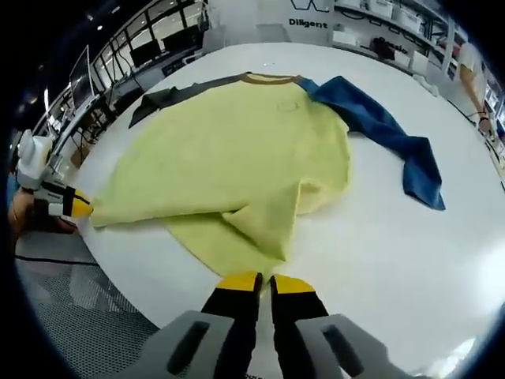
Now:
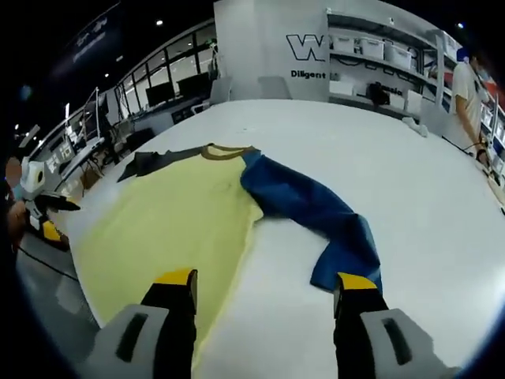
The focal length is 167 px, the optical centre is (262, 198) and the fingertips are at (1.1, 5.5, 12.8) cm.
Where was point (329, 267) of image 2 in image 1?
[416, 180]
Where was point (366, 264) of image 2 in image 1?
[433, 181]
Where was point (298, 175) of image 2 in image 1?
[370, 99]
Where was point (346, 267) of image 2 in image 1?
[424, 182]
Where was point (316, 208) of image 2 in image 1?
[390, 130]
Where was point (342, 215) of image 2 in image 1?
[412, 137]
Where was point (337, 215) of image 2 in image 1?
[408, 137]
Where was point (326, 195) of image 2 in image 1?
[392, 121]
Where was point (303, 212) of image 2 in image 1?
[379, 132]
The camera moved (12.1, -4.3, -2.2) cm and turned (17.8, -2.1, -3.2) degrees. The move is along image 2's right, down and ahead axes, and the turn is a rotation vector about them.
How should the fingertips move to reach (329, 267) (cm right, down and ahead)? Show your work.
In image 1: (416, 180)
Lens distortion: too large to triangulate
Depth by eye ≈ 15.5 cm
Right of the camera ≈ 7.1 cm
Down from the camera ≈ 7.3 cm
Offset = (right, down, depth) - fingertips = (7.1, 7.3, 15.5) - (1.1, 5.5, 12.8) = (6.0, 1.8, 2.7) cm
Is that point where the fingertips would close? no
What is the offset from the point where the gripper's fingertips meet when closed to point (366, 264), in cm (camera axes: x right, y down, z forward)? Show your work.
In image 1: (433, 181)
Lens distortion: too large to triangulate
Depth by eye ≈ 14.4 cm
Right of the camera ≈ 11.3 cm
Down from the camera ≈ 7.2 cm
Offset = (right, down, depth) - fingertips = (11.3, 7.2, 14.4) - (1.1, 5.5, 12.8) = (10.2, 1.7, 1.6) cm
Is that point where the fingertips would close? no
